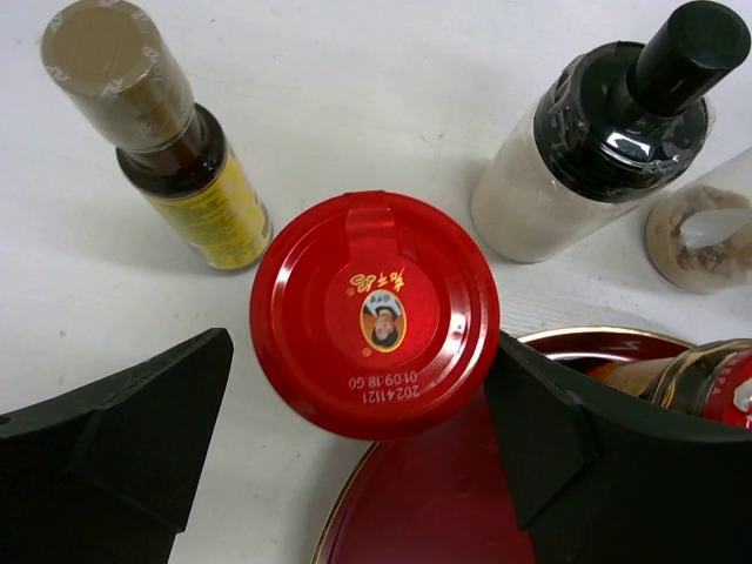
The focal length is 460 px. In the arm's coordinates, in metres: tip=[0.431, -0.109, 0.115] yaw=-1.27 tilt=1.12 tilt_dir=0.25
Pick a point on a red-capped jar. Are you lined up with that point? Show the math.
Red-capped jar: at (374, 311)
Spot straight below the gripper: (352, 339)
Gap right in the image ≈ 0.003 m
Gap up in the image ≈ 0.003 m
Image right, in the arm's axes = (cos(yaw), sin(yaw)) = (cos(-1.27), sin(-1.27)) = (0.296, -0.955)
Image up, in the arm's axes = (-sin(yaw), cos(yaw)) = (0.955, 0.296)
Move = gap right × image right + gap up × image up = 0.003 × (0.296, -0.955) + 0.003 × (0.955, 0.296) = (0.004, -0.002) m
Goal = tip + move = (0.431, -0.109) + (0.004, -0.002) = (0.435, -0.111) m
Distance to move = √(0.004² + (-0.002)²) = 0.004 m
Lined up (within 0.02 m)? 0.004 < 0.02, so yes
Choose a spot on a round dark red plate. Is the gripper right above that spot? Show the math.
Round dark red plate: at (411, 505)
Spot straight below the gripper: (352, 339)
Gap right in the image ≈ 0.038 m
Gap up in the image ≈ -0.071 m
Image right, in the arm's axes = (cos(yaw), sin(yaw)) = (cos(-1.27), sin(-1.27)) = (0.296, -0.955)
Image up, in the arm's axes = (-sin(yaw), cos(yaw)) = (0.955, 0.296)
Move = gap right × image right + gap up × image up = 0.038 × (0.296, -0.955) + (-0.071) × (0.955, 0.296) = (-0.057, -0.057) m
Goal = tip + move = (0.431, -0.109) + (-0.057, -0.057) = (0.374, -0.166) m
Distance to move = √((-0.057)² + (-0.057)²) = 0.081 m
Lined up (within 0.02 m)? 0.081 ≥ 0.02, so no
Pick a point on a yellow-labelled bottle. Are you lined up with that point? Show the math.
Yellow-labelled bottle: at (188, 176)
Spot straight below the gripper: (352, 339)
Gap right in the image ≈ -0.055 m
Gap up in the image ≈ 0.053 m
Image right, in the arm's axes = (cos(yaw), sin(yaw)) = (cos(-1.27), sin(-1.27)) = (0.296, -0.955)
Image up, in the arm's axes = (-sin(yaw), cos(yaw)) = (0.955, 0.296)
Move = gap right × image right + gap up × image up = -0.055 × (0.296, -0.955) + 0.053 × (0.955, 0.296) = (0.034, 0.068) m
Goal = tip + move = (0.431, -0.109) + (0.034, 0.068) = (0.465, -0.041) m
Distance to move = √(0.034² + 0.068²) = 0.076 m
Lined up (within 0.02 m)? 0.076 ≥ 0.02, so no
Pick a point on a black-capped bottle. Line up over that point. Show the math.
Black-capped bottle: at (599, 141)
Spot straight below the gripper: (352, 339)
Gap right in the image ≈ 0.086 m
Gap up in the image ≈ 0.069 m
Image right, in the arm's axes = (cos(yaw), sin(yaw)) = (cos(-1.27), sin(-1.27)) = (0.296, -0.955)
Image up, in the arm's axes = (-sin(yaw), cos(yaw)) = (0.955, 0.296)
Move = gap right × image right + gap up × image up = 0.086 × (0.296, -0.955) + 0.069 × (0.955, 0.296) = (0.091, -0.062) m
Goal = tip + move = (0.431, -0.109) + (0.091, -0.062) = (0.522, -0.171) m
Distance to move = √(0.091² + (-0.062)²) = 0.110 m
Already lined up (within 0.02 m)? 0.110 ≥ 0.02, so no
